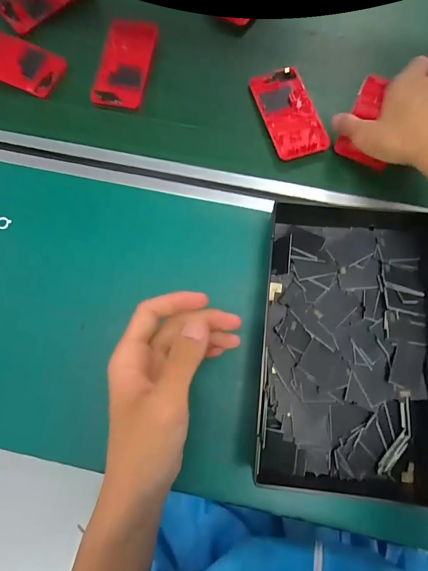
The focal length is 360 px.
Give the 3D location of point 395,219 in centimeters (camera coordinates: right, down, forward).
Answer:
(18.8, -6.9, 37.0)

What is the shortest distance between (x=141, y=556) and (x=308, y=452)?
15.9 cm

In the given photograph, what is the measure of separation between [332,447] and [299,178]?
29.2 centimetres

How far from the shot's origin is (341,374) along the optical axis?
0.327 meters

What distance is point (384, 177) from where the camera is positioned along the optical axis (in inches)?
15.95

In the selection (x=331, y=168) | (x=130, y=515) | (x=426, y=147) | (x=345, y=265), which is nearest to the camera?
(x=130, y=515)

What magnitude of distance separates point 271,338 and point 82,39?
51.7 cm

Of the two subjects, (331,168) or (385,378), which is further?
(331,168)

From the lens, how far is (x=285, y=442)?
316mm

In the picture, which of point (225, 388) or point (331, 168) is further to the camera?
point (331, 168)

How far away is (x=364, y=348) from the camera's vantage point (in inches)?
13.15

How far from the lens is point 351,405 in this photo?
1.080ft

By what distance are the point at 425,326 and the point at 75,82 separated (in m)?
0.583

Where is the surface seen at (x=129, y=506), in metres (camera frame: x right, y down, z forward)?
(-0.055, 0.143, 0.232)

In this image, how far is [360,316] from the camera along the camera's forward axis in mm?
345

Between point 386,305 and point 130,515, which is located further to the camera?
point 386,305

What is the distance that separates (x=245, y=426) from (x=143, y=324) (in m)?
0.164

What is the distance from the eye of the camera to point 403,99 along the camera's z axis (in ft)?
1.089

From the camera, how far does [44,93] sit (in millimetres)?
447

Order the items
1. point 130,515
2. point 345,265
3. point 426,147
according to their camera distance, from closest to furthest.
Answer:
point 130,515 < point 426,147 < point 345,265

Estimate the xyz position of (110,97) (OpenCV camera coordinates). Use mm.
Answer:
(-126, -229, 438)

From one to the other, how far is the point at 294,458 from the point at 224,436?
0.229ft

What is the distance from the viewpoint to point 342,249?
1.211 ft
